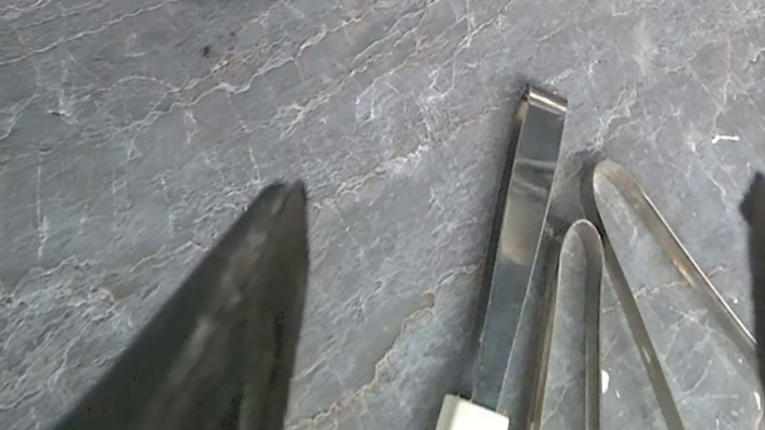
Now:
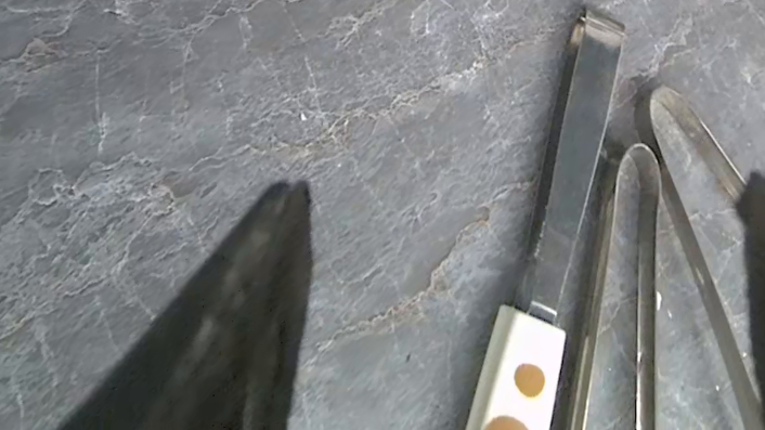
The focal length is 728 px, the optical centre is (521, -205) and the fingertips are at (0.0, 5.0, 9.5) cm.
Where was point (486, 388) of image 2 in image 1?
out of view
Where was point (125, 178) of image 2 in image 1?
[64, 282]
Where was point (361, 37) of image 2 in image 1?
[306, 125]
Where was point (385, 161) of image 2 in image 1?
[329, 252]
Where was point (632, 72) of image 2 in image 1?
[577, 146]
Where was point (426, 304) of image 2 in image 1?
[370, 398]
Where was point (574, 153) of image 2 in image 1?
[520, 229]
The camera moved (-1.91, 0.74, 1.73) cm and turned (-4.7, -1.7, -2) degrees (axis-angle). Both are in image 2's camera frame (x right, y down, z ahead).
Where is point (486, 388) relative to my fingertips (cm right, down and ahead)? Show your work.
Match in image 1: out of view, so can't triangulate
Depth ≈ 24.8 cm
Right of the camera ≈ -1.2 cm
Down from the camera ≈ 18.9 cm
From the fingertips = (right, down, depth) - fingertips = (-1.2, 18.9, 24.8) - (0.0, 5.0, 9.5) = (-1.2, 13.9, 15.3) cm
Between the fingers? no
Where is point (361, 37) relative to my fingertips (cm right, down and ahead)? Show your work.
Match in image 1: (306, 125)
Lens distortion: small
Without the rotation = (306, 125) rotated by (4.7, 1.7, 2) degrees = (326, 46)
Disparity in x = 326 - 361 = -35 px
Pixels from centre = 326 - 521 = -195 px
Depth = (focal length × move right - pixels from centre × move ahead) / disparity = (728 × (-1.91) - (-195) × 1.73) / (-35) = (-1390.48 - (-337.35)) / (-35) = -1053.13 / (-35) = 30.1 cm
Right of the camera ≈ -6.6 cm
Down from the camera ≈ 9.3 cm
From the fingertips = (right, down, depth) - fingertips = (-6.6, 9.3, 30.1) - (0.0, 5.0, 9.5) = (-6.6, 4.3, 20.6) cm
Between the fingers? no
